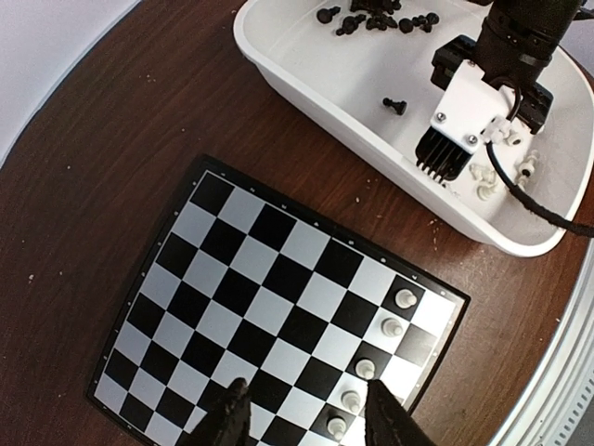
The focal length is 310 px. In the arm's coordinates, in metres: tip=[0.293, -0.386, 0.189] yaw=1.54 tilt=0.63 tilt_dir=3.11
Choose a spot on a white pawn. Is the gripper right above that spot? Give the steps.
White pawn: pixel (405, 299)
Going straight down, the gripper lands at: (307, 336)
Offset right in the picture ≈ 0.082 m
Offset up in the picture ≈ 0.030 m
Picture right, in the arm's axes = (cos(yaw), sin(yaw)) = (cos(1.54), sin(1.54)) = (0.031, 1.000)
Picture up, in the arm's axes = (-sin(yaw), cos(yaw)) = (-1.000, 0.031)
Move = offset right * picture right + offset up * picture up = 0.082 * (0.031, 1.000) + 0.030 * (-1.000, 0.031) = (-0.027, 0.083) m
Goal = tip + move = (0.293, -0.386) + (-0.027, 0.083) = (0.266, -0.303) m
Distance to move = sqrt((-0.027)^2 + 0.083^2) = 0.087 m
Lined up (within 0.02 m)? 0.087 >= 0.02, so no
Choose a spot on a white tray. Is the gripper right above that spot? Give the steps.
White tray: pixel (335, 78)
Going straight down, the gripper lands at: (307, 336)
Offset right in the picture ≈ 0.028 m
Offset up in the picture ≈ 0.254 m
Picture right, in the arm's axes = (cos(yaw), sin(yaw)) = (cos(1.54), sin(1.54)) = (0.031, 1.000)
Picture up, in the arm's axes = (-sin(yaw), cos(yaw)) = (-1.000, 0.031)
Move = offset right * picture right + offset up * picture up = 0.028 * (0.031, 1.000) + 0.254 * (-1.000, 0.031) = (-0.253, 0.036) m
Goal = tip + move = (0.293, -0.386) + (-0.253, 0.036) = (0.040, -0.350) m
Distance to move = sqrt((-0.253)^2 + 0.036^2) = 0.256 m
Lined up (within 0.02 m)? 0.256 >= 0.02, so no
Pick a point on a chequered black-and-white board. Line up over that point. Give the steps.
Chequered black-and-white board: pixel (254, 290)
Going straight down, the gripper lands at: (307, 336)
Offset right in the picture ≈ -0.043 m
Offset up in the picture ≈ 0.038 m
Picture right, in the arm's axes = (cos(yaw), sin(yaw)) = (cos(1.54), sin(1.54)) = (0.031, 1.000)
Picture up, in the arm's axes = (-sin(yaw), cos(yaw)) = (-1.000, 0.031)
Move = offset right * picture right + offset up * picture up = -0.043 * (0.031, 1.000) + 0.038 * (-1.000, 0.031) = (-0.039, -0.042) m
Goal = tip + move = (0.293, -0.386) + (-0.039, -0.042) = (0.254, -0.428) m
Distance to move = sqrt((-0.039)^2 + (-0.042)^2) = 0.057 m
Lined up to begin with (within 0.02 m)? 0.057 >= 0.02, so no
